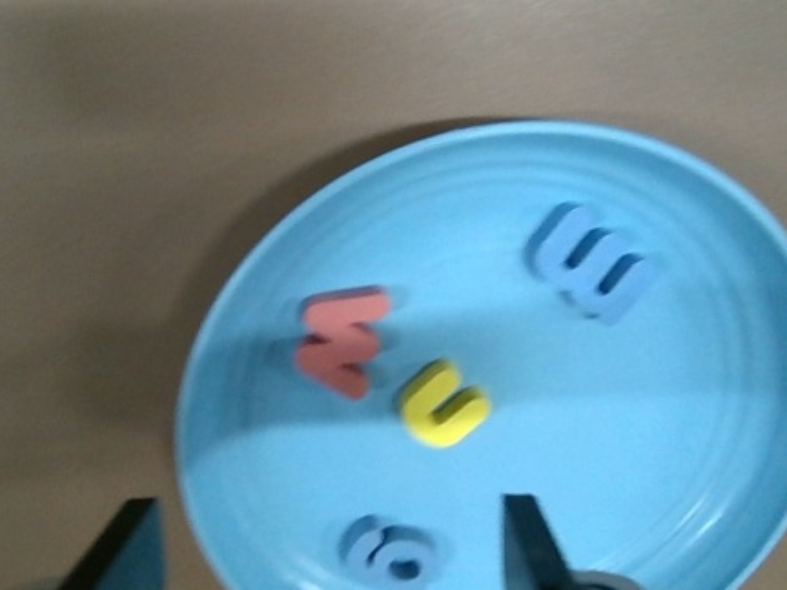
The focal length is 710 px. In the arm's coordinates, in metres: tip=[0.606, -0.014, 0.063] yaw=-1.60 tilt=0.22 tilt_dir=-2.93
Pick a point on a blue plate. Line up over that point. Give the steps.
Blue plate: pixel (664, 425)
Spot straight below the gripper: (332, 395)
Error right in the picture ≈ 0.110 m
Error up in the picture ≈ -0.019 m
Picture right, in the arm's axes = (cos(yaw), sin(yaw)) = (cos(-1.60), sin(-1.60)) = (-0.029, -1.000)
Picture up, in the arm's axes = (-sin(yaw), cos(yaw)) = (1.000, -0.029)
Move = error right * picture right + error up * picture up = 0.110 * (-0.029, -1.000) + (-0.019) * (1.000, -0.029) = (-0.022, -0.109) m
New position = tip + move = (0.606, -0.014) + (-0.022, -0.109) = (0.584, -0.123) m
Distance to move = sqrt((-0.022)^2 + (-0.109)^2) = 0.111 m
Lined up already (within 0.02 m)? 0.111 >= 0.02, so no
